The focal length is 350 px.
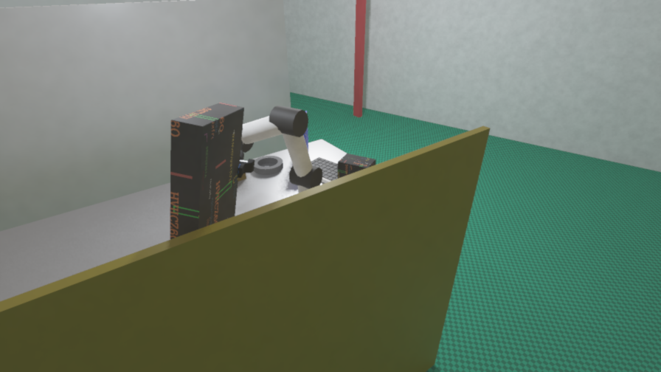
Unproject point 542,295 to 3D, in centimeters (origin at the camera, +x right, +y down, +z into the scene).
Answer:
(102.0, 52.7, 167.6)

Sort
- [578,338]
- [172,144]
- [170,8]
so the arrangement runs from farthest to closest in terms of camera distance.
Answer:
[578,338] > [170,8] > [172,144]

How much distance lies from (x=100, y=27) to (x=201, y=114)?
904 mm

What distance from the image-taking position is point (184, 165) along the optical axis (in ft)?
1.792

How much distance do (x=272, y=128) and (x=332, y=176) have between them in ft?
1.292

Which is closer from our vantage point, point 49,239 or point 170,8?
point 49,239

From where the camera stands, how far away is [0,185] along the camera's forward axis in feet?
3.893

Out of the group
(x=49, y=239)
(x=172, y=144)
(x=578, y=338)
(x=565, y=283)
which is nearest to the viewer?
(x=172, y=144)

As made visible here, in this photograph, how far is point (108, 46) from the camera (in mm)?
1202

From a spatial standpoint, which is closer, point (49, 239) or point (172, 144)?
point (172, 144)

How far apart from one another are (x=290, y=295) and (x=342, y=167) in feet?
1.403

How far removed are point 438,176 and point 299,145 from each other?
1.179 ft

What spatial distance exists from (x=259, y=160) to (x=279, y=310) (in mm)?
734

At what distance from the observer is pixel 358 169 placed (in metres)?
0.982

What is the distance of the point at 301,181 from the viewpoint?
1003 millimetres

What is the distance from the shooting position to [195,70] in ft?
4.582

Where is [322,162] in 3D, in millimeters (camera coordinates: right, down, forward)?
(-29, -88, 1313)

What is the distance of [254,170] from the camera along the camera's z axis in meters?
1.283

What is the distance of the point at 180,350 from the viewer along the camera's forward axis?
58.8 cm

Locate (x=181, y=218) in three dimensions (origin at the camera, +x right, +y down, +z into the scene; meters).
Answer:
(-0.249, 0.054, 0.582)

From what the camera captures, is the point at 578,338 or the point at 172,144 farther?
the point at 578,338

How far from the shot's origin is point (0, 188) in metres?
1.190

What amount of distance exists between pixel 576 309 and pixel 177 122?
1.861 m
